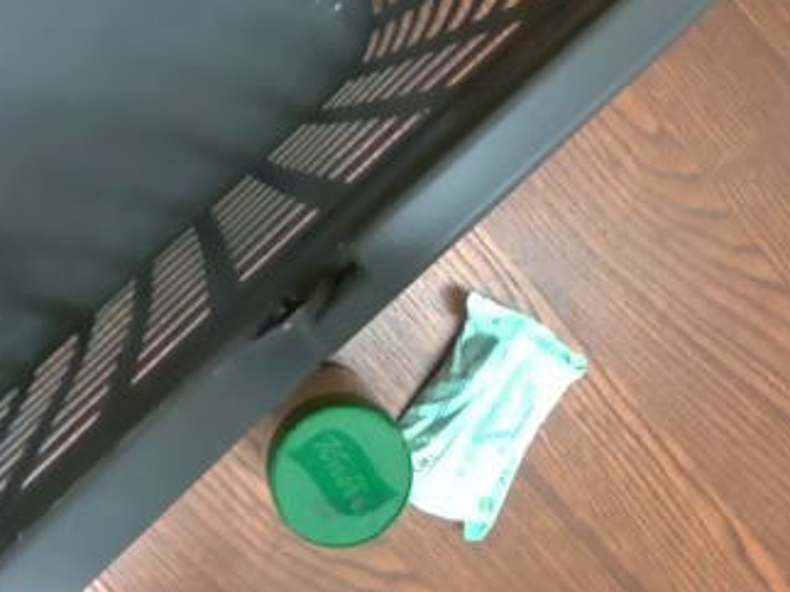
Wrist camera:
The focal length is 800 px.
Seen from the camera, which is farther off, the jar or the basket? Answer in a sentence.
Given the jar and the basket, the farther one from the lens is the jar.
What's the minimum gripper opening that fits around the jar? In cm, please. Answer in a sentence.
The real-world width of the jar is close to 6.6 cm.
